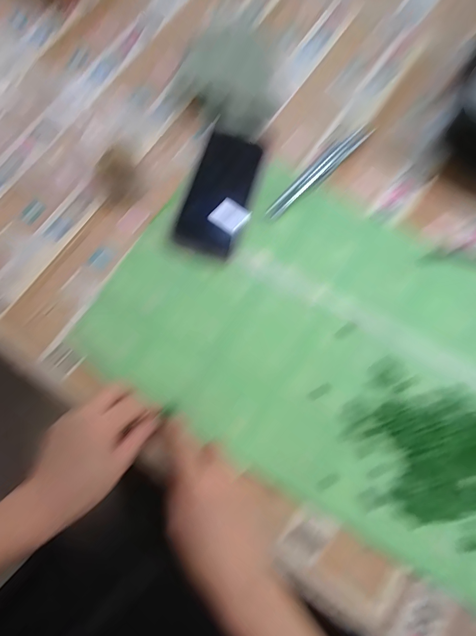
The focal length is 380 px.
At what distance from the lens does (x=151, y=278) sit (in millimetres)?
405

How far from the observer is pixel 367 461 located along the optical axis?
366mm

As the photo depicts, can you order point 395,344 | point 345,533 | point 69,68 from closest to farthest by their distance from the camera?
point 345,533 < point 395,344 < point 69,68

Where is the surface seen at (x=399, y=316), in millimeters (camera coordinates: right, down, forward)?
(168, -1, 401)

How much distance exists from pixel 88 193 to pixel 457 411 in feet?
1.471

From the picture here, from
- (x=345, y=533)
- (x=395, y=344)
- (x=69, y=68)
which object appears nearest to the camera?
(x=345, y=533)

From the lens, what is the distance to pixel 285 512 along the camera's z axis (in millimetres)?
354

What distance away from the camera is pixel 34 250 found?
1.369 ft

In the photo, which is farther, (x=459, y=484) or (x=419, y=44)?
(x=419, y=44)

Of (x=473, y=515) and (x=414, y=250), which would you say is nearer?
(x=473, y=515)

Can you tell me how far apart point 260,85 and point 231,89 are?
3.6 cm

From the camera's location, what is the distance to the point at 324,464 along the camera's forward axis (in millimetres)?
367

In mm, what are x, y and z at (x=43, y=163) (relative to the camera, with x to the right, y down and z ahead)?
(-224, -177, 442)

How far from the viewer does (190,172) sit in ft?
1.431

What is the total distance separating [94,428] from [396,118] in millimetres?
481

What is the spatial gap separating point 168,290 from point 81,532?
0.945 ft

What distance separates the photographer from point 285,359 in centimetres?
39.3

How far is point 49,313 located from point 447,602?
0.461 m

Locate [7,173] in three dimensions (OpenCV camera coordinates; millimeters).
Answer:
(-265, -165, 442)

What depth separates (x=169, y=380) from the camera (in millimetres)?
380

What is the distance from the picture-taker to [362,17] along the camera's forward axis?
500 mm

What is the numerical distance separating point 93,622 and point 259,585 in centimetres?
19.0
